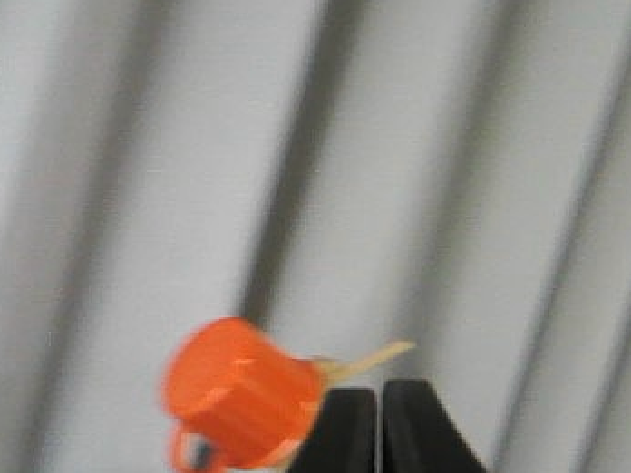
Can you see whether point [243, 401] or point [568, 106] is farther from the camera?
point [568, 106]
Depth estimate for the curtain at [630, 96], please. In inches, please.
29.2 in
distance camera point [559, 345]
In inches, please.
31.2 in
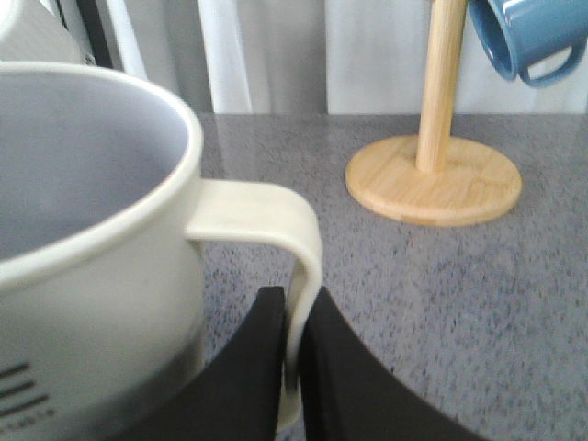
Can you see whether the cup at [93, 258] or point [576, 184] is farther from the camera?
point [576, 184]
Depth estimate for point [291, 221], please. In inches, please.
3.5 in
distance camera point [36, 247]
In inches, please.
5.3 in
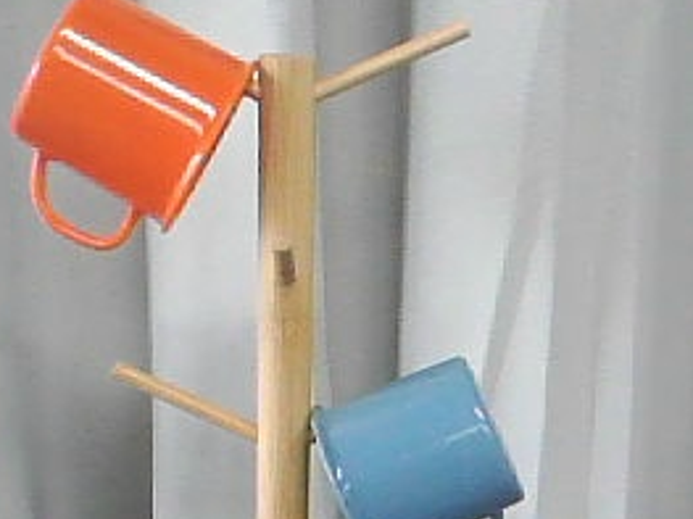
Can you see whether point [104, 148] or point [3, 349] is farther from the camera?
point [3, 349]
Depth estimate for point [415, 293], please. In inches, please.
26.1 in
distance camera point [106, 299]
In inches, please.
28.2 in
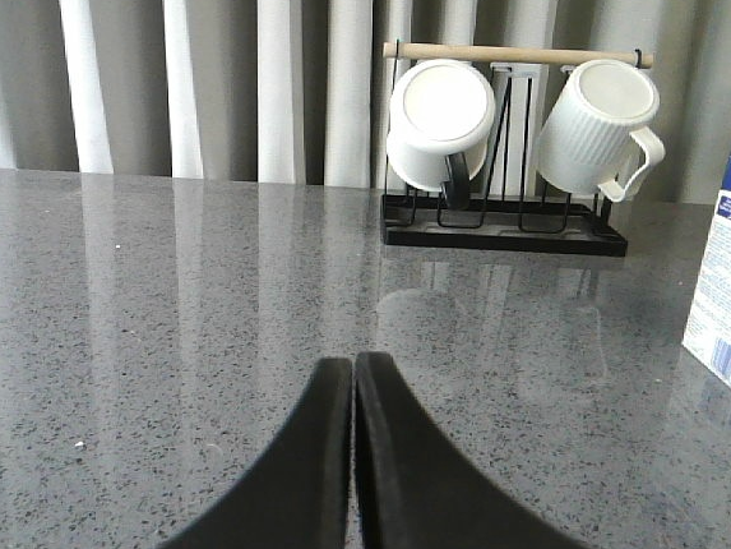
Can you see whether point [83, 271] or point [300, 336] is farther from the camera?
point [83, 271]
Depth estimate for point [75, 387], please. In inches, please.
13.6 in
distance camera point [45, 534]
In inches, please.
9.9 in
